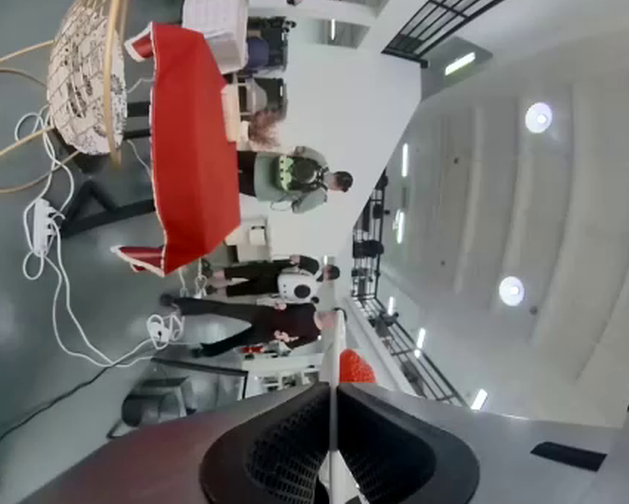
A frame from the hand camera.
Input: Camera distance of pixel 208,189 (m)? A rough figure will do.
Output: around 0.72 m
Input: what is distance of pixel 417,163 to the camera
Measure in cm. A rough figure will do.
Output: around 613 cm
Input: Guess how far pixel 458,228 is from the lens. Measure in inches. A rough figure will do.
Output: around 203 in
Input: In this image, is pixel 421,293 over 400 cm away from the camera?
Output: yes
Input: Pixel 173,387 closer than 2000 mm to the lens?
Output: yes
